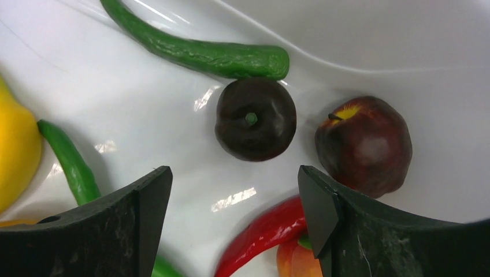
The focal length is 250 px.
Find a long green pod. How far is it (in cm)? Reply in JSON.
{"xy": [235, 60], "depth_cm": 18.3}
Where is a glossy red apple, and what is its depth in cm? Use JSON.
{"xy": [363, 141], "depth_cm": 18.0}
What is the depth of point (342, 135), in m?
0.19
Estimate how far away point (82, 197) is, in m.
0.17
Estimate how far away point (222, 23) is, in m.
0.19
